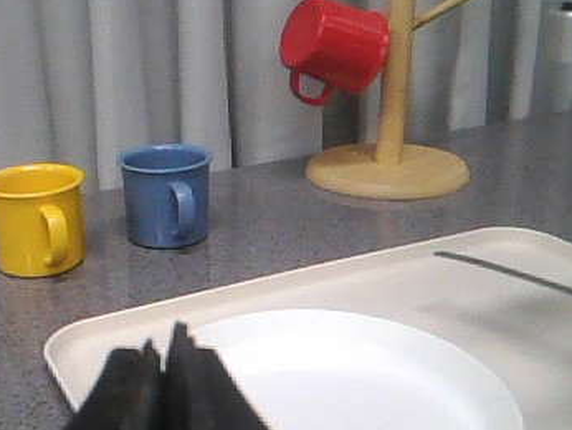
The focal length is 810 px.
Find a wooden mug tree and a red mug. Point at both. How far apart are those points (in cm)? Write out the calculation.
Wooden mug tree: at (400, 27), depth ≈ 73.5 cm
Red mug: at (329, 43), depth ≈ 68.9 cm
Difference across the image ≈ 7.7 cm
Depth difference = 73.5 - 68.9 = 4.6 cm
Straight-line distance = √(difference across the image² + depth difference²) = √(7.7² + 4.6²) = 9.0 cm
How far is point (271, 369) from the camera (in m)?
0.458
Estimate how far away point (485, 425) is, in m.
0.389
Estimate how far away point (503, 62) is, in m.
0.952
